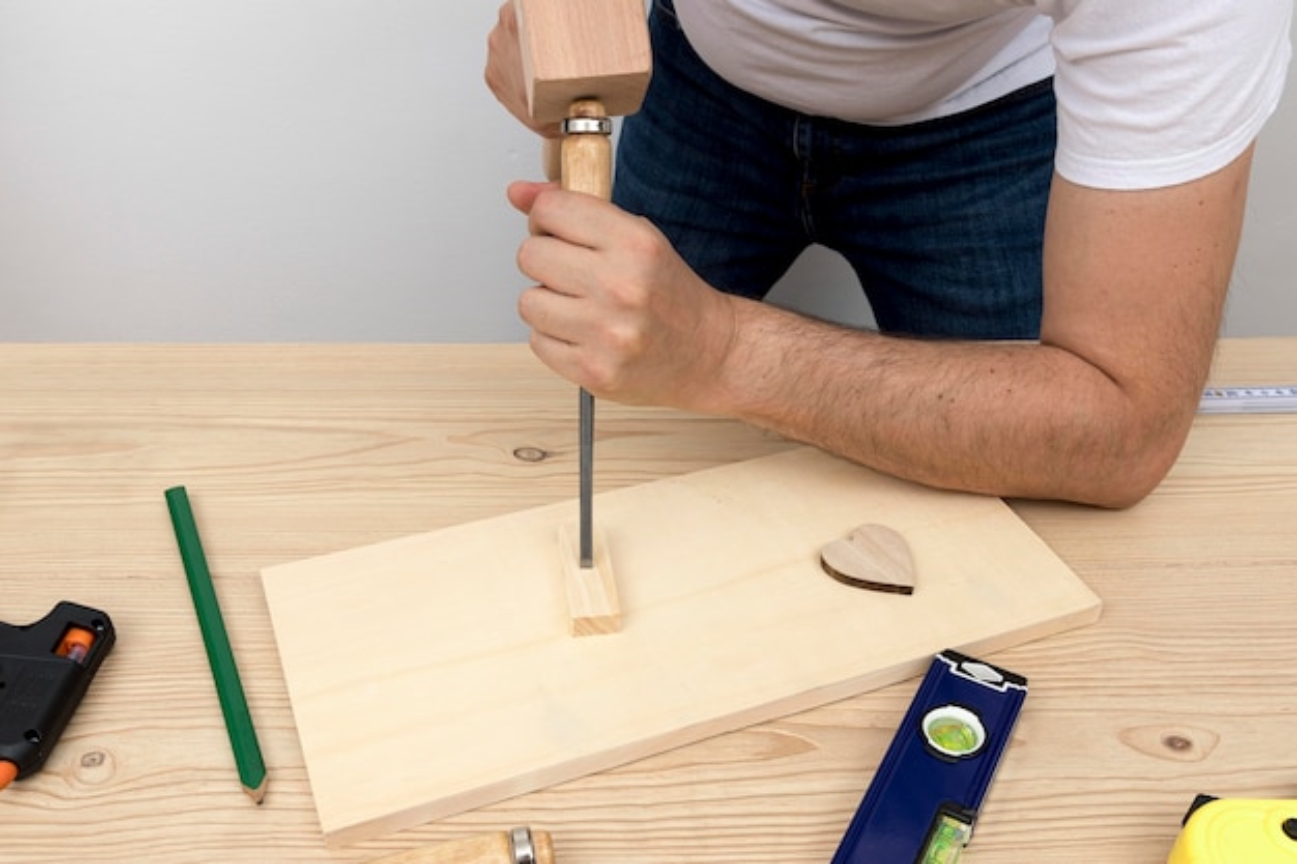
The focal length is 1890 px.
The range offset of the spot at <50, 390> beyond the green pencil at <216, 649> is 21.3 cm.
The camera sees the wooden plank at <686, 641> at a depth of 98.9 cm.
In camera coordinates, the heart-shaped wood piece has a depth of 103.9 cm.
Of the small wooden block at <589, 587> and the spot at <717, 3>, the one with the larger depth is the spot at <717, 3>.
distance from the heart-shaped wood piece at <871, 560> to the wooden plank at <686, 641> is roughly 12.0 cm
